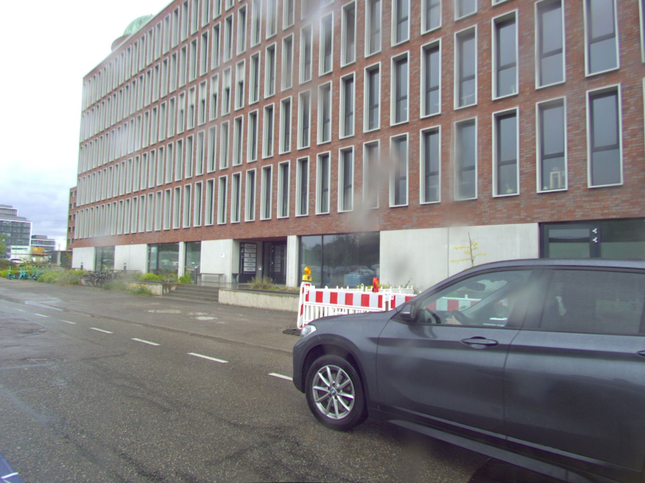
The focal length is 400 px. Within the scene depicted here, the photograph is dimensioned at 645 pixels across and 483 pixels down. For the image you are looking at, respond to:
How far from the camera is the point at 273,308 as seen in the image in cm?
1469

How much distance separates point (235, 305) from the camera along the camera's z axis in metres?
15.8

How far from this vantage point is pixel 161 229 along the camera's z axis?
2927 cm

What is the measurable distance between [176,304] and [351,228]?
809 centimetres

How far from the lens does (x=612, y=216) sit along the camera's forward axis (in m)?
12.3

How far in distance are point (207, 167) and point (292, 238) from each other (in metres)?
9.10

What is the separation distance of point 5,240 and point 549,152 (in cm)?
6407

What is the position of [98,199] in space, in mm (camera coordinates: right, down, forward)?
(-21885, -4032, 37848)

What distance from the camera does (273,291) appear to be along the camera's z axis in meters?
15.8

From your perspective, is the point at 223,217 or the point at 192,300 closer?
the point at 192,300

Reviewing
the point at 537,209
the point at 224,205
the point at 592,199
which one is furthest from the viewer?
the point at 224,205

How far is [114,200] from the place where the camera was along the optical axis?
115 feet

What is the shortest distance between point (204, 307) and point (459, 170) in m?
10.7

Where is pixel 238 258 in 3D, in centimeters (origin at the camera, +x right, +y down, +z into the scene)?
(-511, 97, 2390)

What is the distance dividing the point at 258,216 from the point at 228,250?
126 inches

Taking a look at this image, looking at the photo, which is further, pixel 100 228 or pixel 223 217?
pixel 100 228

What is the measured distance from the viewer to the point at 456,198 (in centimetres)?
1513

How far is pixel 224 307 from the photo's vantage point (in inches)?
591

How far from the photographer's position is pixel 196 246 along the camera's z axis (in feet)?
92.7

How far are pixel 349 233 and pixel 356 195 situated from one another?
397 centimetres

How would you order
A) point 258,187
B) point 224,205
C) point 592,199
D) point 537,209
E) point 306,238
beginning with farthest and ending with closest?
point 224,205, point 258,187, point 306,238, point 537,209, point 592,199

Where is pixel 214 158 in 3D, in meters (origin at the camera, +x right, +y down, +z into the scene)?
(-7.10, -5.28, 25.99)

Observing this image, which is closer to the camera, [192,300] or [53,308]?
[53,308]
